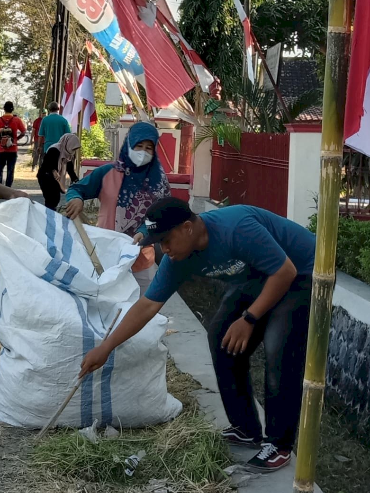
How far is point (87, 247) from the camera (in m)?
4.703
